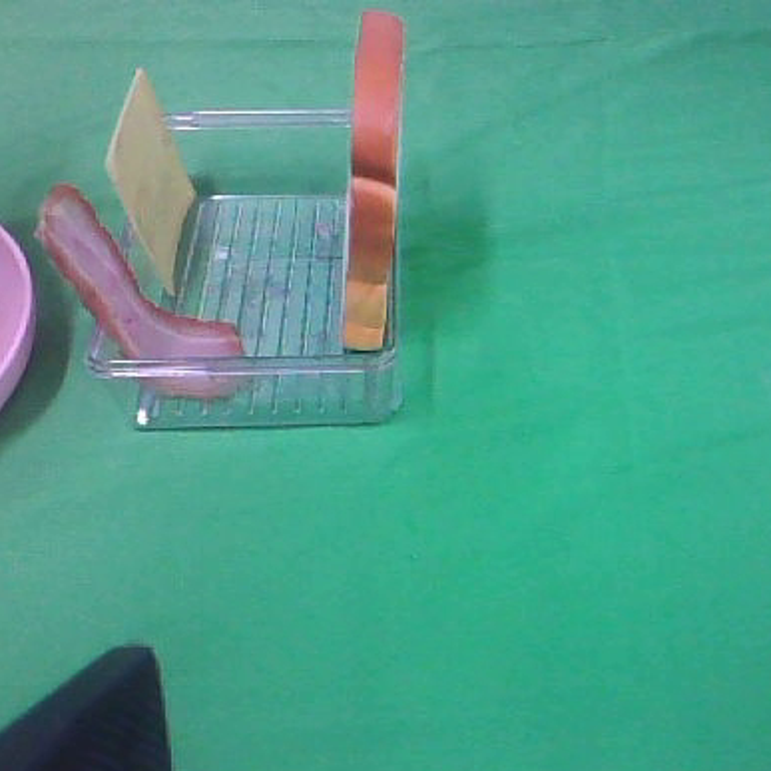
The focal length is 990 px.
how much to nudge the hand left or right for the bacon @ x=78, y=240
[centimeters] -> left 15.6
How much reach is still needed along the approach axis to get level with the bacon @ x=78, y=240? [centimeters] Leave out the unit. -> 31.5
